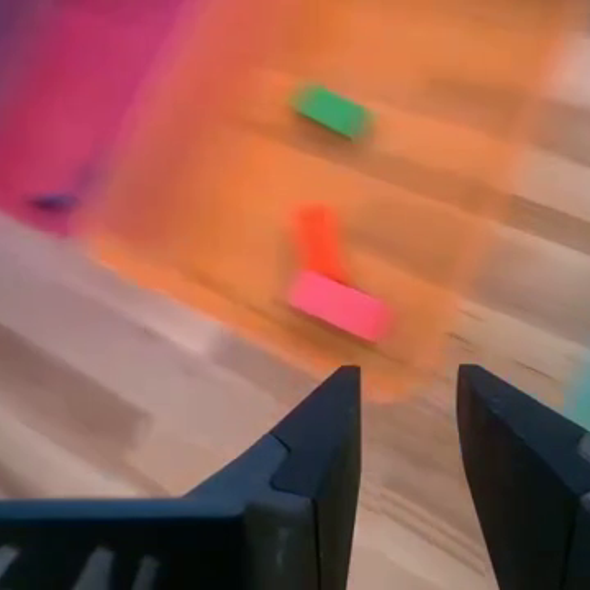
The vertical direction in the image that takes the gripper away from the green eraser @ (328, 112) is down.
With respect to the pink-red eraser @ (338, 308), the fingertips show up on the right side of the frame.
To line up with the green eraser @ (328, 112), the gripper should sidestep left.
The way the green eraser @ (328, 112) must go, vertically in the frame, to land at the pink-red eraser @ (338, 308) is down.
